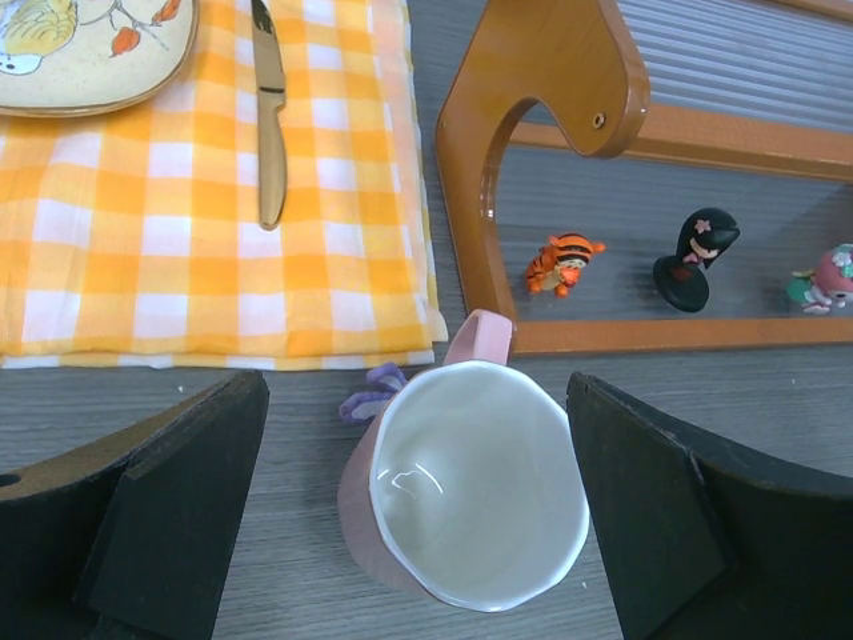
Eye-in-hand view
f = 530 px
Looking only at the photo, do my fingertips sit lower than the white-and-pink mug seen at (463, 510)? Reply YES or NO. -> NO
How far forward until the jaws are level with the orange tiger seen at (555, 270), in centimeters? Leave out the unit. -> 13.8
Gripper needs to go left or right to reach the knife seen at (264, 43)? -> left
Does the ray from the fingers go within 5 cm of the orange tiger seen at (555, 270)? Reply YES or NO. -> NO
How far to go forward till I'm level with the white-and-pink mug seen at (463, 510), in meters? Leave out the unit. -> 0.014
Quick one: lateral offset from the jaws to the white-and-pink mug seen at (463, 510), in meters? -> right by 0.021
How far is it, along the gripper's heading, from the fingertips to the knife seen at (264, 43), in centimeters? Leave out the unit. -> 31.4
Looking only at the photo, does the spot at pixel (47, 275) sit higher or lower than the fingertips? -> higher
